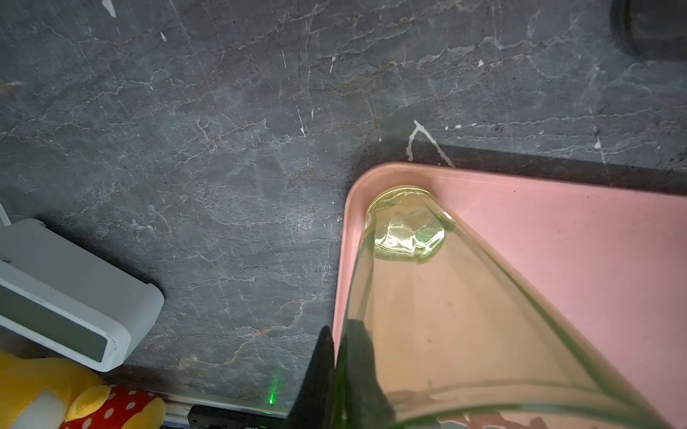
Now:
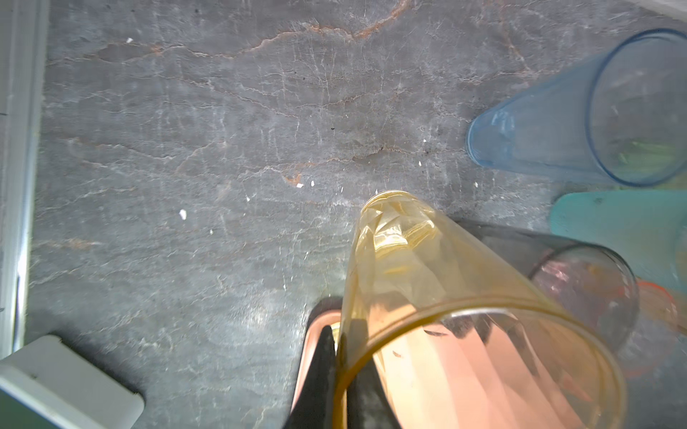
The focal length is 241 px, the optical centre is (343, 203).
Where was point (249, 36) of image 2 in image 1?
out of view
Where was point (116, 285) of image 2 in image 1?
[71, 148]
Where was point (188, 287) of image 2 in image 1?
[162, 144]
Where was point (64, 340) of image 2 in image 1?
[49, 224]
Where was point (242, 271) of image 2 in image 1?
[231, 109]
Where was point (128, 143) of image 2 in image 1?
out of view
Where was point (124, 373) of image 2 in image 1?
[130, 260]
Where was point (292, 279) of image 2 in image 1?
[314, 115]
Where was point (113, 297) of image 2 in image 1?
[75, 166]
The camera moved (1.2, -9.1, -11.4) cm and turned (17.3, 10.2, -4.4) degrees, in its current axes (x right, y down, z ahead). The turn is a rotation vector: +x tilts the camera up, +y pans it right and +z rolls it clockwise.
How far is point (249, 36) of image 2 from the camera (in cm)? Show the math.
In image 1: out of view, so can't triangulate
Estimated depth: about 24.7 cm
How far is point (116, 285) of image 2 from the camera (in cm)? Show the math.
In image 1: (71, 148)
Lens distortion: small
Without the rotation = (71, 148) rotated by (-17.3, -10.2, 4.4) degrees = (-32, 190)
Disparity in x = -32 - 116 = -148 px
Pixels from centre = -32 - 343 = -375 px
Depth = (focal length * move right - pixels from centre * move ahead) / disparity = (241 * 1.2 - (-375) * (-11.4)) / (-148) = (289.2 - 4275) / (-148) = -3985.8 / (-148) = 26.9 cm
